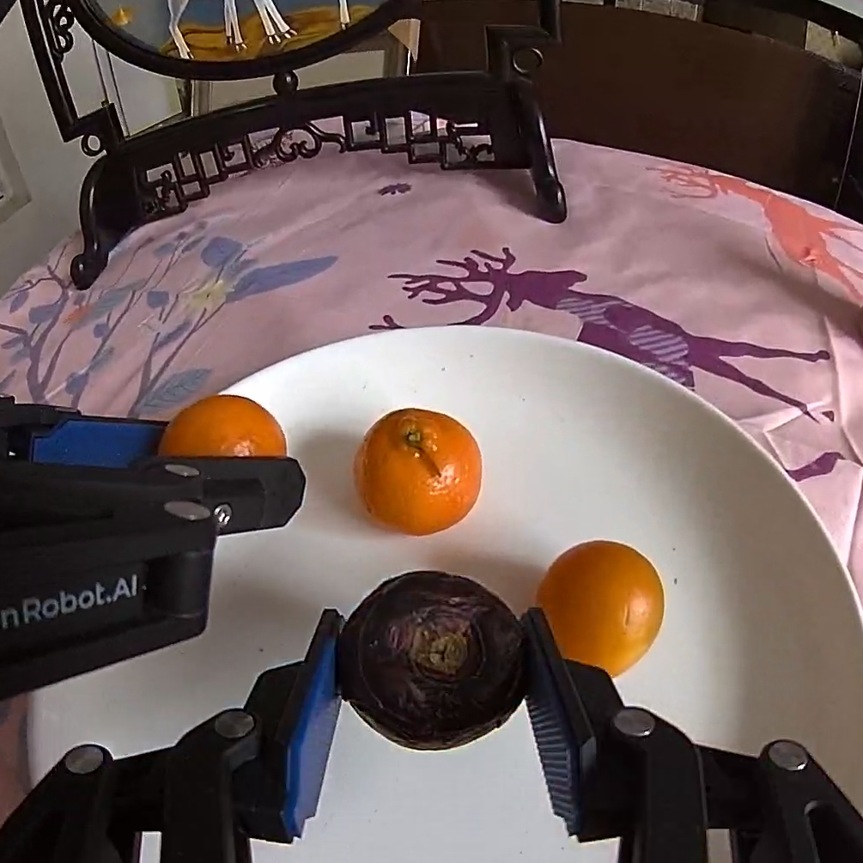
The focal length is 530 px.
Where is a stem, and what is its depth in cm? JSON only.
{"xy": [414, 438], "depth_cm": 15.4}
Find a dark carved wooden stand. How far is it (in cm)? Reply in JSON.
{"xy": [316, 145], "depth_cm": 34.0}
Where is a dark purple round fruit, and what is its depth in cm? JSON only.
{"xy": [434, 660], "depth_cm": 10.3}
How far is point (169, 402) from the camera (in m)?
0.23
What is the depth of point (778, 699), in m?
0.13
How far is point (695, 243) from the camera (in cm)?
29.8
